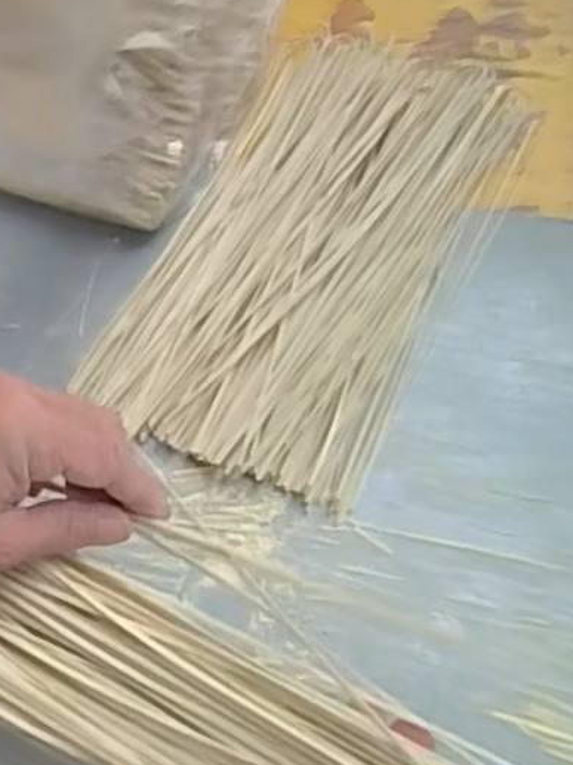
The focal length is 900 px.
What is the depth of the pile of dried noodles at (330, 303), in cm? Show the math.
Opposite edges: (403, 50), (197, 463)
Physical size ≈ 26.7 cm
Size in the image = √((403 − 197)² + (463 − 50)²) = 462 px
Depth = focal length × physical size ÷ size in the image = 900 × 26.7 ÷ 462 = 52.0 cm
